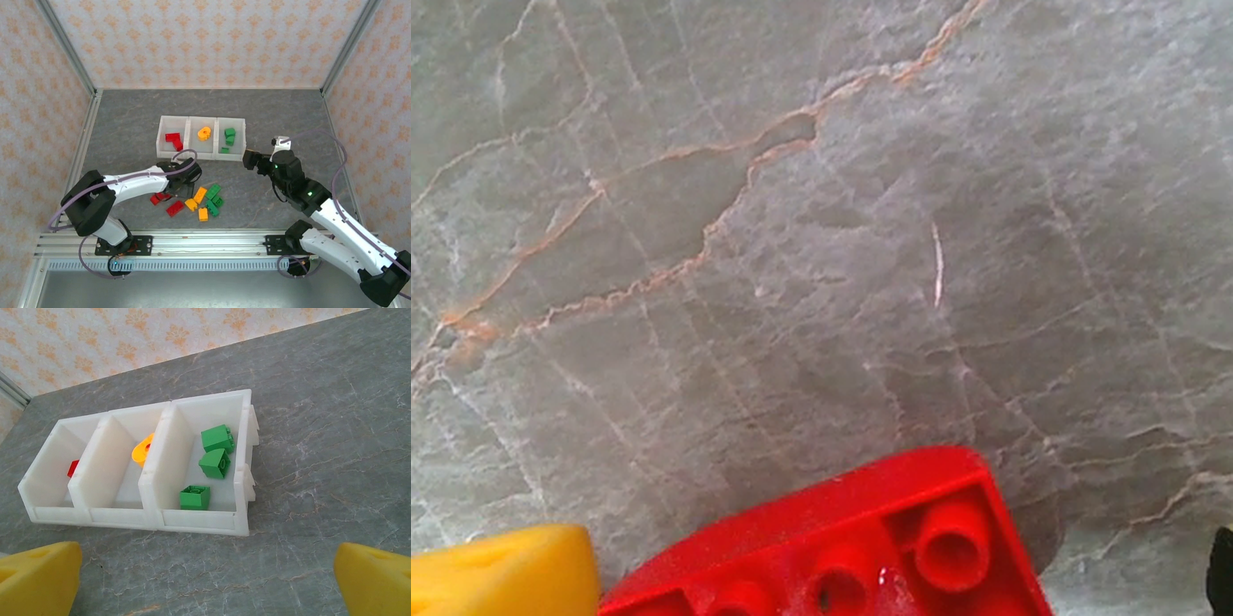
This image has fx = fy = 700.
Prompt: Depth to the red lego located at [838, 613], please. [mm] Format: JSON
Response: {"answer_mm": 93}

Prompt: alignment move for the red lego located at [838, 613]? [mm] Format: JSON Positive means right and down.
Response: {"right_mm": -7, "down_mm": 6}

